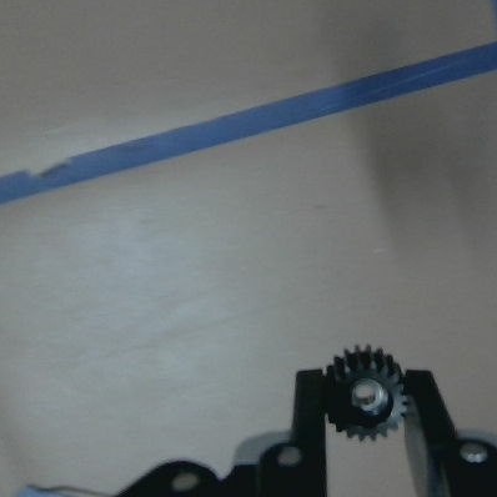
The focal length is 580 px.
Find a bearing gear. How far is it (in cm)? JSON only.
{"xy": [366, 402], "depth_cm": 14.7}
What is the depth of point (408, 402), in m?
0.146
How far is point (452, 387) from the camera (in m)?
0.244
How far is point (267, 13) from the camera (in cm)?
21.2
